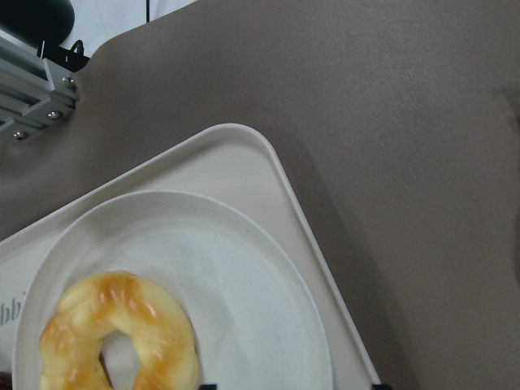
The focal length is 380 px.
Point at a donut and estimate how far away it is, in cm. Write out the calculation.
Position in the image: (82, 326)
Endpoints: (44, 330), (192, 330)
Span in the image = 192 - 44 = 148 px
Actual span ≈ 8.3 cm
Distance from the camera = focal length · actual span / span in the image = 380 · 8.3 / 148 = 21.3 cm
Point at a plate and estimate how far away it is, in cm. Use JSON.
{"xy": [244, 309], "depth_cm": 21.1}
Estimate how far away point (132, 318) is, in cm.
20.1
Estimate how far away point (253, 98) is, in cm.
24.3
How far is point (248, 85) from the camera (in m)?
0.245
